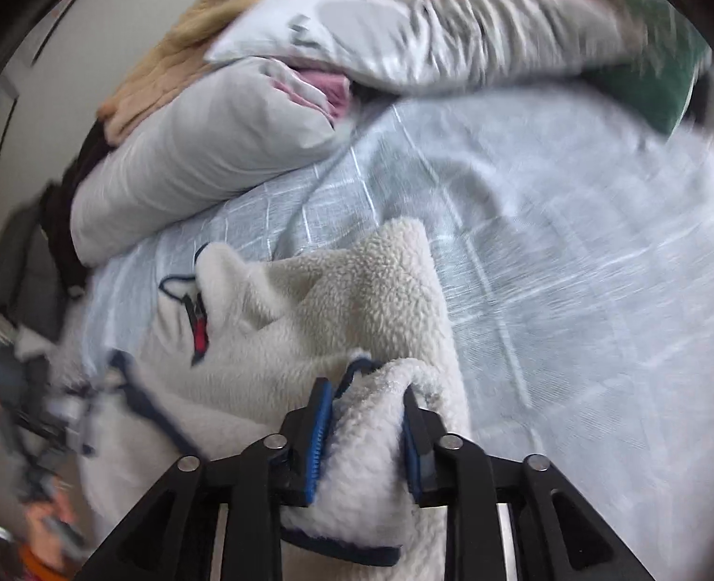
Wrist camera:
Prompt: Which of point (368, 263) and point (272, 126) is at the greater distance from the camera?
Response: point (272, 126)

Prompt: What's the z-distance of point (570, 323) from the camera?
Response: 14 centimetres

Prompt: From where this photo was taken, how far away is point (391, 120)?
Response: 34 centimetres

